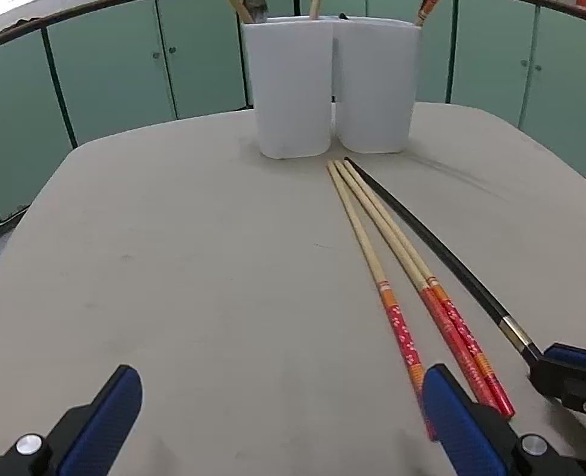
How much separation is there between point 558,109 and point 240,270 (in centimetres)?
159.1

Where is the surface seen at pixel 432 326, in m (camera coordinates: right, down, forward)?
(0.070, 0.043, 0.170)

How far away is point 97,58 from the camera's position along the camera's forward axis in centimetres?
122.1

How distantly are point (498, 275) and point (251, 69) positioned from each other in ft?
0.778

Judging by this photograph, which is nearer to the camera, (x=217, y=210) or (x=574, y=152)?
(x=217, y=210)

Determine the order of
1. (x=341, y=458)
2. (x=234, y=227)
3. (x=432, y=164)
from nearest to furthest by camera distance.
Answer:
(x=341, y=458) < (x=234, y=227) < (x=432, y=164)

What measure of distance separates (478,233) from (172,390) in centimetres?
21.0

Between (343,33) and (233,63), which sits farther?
(233,63)

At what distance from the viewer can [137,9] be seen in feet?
4.030

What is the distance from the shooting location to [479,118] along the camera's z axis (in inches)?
16.63

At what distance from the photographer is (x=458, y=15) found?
1.284 meters

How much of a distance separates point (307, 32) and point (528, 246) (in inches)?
8.78

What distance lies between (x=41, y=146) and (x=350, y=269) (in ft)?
4.925

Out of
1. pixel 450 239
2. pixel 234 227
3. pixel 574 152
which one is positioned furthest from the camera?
pixel 574 152

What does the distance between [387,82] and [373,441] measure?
0.885 feet

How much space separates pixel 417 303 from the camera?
18.2 cm

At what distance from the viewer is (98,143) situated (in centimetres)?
41.0

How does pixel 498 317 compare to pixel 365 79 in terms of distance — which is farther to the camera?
pixel 365 79

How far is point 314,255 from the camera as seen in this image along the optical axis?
21.7 cm

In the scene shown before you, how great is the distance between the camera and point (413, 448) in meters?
0.121

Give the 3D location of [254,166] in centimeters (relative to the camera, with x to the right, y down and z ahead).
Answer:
(-3.3, -6.3, 31.6)

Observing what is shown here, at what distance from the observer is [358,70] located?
11.06 inches

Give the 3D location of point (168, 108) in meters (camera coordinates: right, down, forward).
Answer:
(-0.567, -0.606, 1.562)
